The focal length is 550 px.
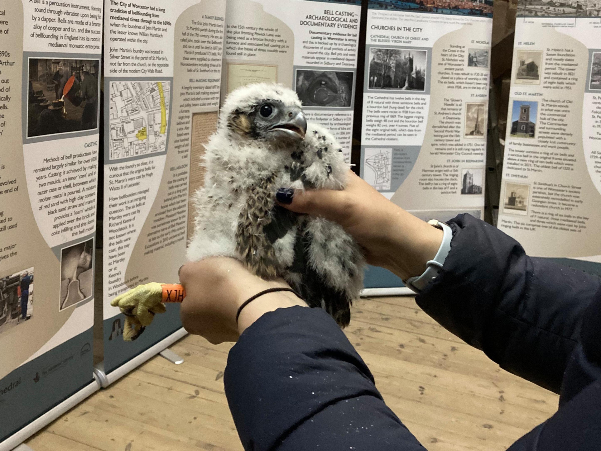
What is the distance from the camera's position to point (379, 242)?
141 centimetres

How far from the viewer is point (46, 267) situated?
2.13 meters

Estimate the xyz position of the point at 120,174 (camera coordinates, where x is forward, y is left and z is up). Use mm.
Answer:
(2413, 801, 226)

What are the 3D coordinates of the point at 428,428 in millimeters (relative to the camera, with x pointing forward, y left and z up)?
(2475, -573, -910)

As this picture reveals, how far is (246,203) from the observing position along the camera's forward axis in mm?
1268

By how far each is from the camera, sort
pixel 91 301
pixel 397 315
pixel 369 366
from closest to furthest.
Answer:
pixel 91 301, pixel 369 366, pixel 397 315

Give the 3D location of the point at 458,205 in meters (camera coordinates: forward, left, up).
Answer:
(3.86, -1.10, 0.14)

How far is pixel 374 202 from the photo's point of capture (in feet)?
4.51

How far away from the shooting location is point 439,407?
2646 millimetres

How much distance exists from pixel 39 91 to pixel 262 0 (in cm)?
157

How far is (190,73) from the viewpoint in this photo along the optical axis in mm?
2737

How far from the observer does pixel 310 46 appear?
329cm

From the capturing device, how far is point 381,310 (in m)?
3.75

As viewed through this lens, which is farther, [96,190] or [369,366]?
[369,366]

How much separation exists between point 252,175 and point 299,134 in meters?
0.15

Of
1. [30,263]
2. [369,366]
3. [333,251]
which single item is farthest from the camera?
[369,366]

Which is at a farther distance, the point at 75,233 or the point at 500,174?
the point at 500,174

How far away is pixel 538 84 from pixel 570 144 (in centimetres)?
44

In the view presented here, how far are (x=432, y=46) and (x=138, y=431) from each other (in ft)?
9.39

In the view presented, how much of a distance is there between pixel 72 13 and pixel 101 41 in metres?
0.18

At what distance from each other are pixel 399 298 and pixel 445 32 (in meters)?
1.84

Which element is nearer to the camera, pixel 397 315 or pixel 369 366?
pixel 369 366

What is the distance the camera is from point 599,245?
3.68 metres
